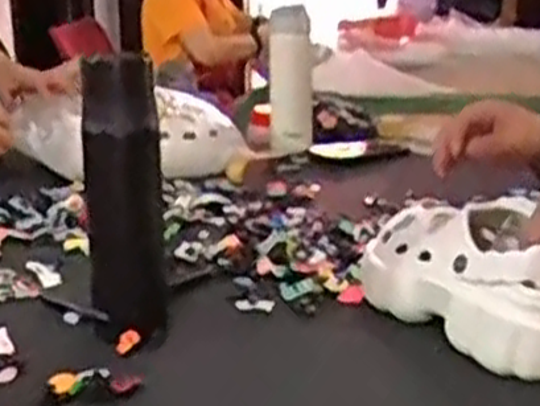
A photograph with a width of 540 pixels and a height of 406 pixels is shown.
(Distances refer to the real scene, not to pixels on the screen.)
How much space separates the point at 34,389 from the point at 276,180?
0.660 metres

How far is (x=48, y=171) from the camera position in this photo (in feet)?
4.545

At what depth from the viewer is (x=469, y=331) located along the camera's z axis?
2.523ft

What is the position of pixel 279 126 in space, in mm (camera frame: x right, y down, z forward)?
(15, -129, 1622)

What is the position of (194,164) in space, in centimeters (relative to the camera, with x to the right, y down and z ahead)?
(-11.3, -5.7, 144.1)

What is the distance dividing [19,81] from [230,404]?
40.06 inches

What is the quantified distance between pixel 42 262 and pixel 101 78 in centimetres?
32.5

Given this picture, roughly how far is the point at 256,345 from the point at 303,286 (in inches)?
5.73

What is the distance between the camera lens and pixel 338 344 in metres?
0.796

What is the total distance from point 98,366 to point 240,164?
0.697m

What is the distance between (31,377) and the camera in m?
0.752

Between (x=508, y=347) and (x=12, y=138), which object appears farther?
(x=12, y=138)

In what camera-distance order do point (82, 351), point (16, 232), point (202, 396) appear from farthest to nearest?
point (16, 232) → point (82, 351) → point (202, 396)

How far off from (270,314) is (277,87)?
2.485 feet

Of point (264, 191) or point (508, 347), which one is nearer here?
point (508, 347)

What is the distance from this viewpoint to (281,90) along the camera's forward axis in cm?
159.1

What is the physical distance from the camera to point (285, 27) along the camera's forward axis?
1553mm

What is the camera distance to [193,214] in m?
1.198

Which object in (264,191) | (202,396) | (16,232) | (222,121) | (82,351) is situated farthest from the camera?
(222,121)

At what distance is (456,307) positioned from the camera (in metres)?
0.782

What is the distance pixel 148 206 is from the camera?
845mm

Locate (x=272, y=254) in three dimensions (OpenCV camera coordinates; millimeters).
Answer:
(3, 54, 1016)
